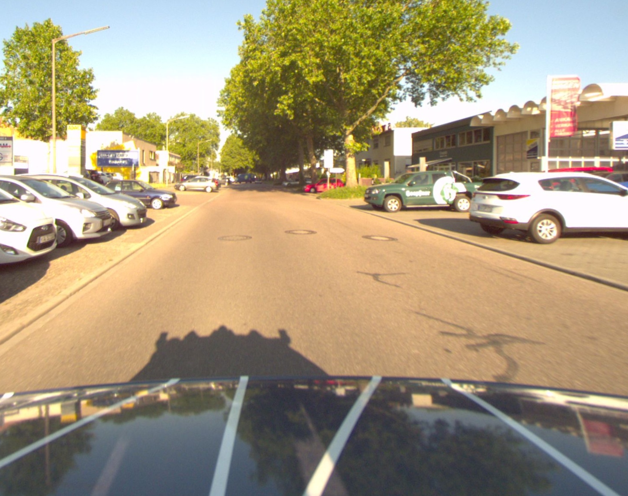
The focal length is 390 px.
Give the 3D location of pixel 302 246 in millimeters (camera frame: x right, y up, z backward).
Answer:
(-366, 64, -9717)

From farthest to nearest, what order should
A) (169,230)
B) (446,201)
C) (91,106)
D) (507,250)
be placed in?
(91,106) > (446,201) > (169,230) > (507,250)

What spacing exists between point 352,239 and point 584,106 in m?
20.8

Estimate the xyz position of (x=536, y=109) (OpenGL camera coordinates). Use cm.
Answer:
(1388, 898, -2687)

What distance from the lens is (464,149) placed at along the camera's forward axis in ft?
122

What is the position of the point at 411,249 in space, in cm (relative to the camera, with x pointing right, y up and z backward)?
(224, 3, -1024)

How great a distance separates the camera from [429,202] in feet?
59.8

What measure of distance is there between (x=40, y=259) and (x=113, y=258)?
1.64m

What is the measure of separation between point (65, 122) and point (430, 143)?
36.3m

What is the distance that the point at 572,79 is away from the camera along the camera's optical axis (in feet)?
67.4

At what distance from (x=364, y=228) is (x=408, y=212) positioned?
713 centimetres

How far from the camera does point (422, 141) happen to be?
4557 centimetres

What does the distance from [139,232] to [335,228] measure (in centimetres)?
621

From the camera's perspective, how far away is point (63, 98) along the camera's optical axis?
90.0ft

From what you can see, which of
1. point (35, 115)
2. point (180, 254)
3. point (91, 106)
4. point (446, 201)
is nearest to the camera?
point (180, 254)

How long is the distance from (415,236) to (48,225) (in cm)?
992

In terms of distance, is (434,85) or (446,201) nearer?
(446,201)

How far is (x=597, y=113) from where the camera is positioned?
24212mm

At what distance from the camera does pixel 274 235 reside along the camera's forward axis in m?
11.3

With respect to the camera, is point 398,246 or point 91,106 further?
point 91,106

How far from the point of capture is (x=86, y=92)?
30.2 m

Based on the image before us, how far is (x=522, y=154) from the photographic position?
30.5 meters

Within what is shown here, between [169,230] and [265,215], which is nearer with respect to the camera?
[169,230]
